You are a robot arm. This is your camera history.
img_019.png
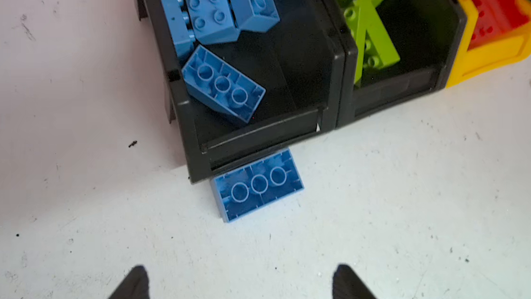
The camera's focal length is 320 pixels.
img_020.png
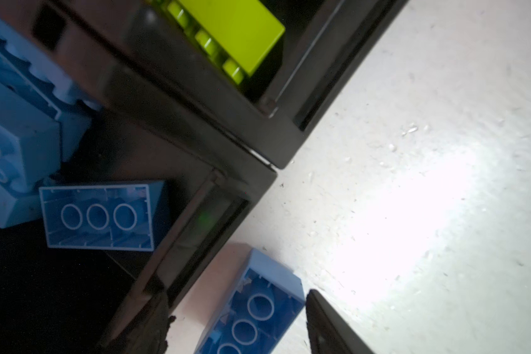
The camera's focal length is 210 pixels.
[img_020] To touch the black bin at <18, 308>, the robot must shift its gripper 9.7 centimetres to the left, 0.1 centimetres down and 0.0 centimetres forward.
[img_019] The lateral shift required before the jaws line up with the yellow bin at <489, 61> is 23.7 centimetres to the right.
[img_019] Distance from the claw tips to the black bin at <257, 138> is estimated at 13.7 centimetres.
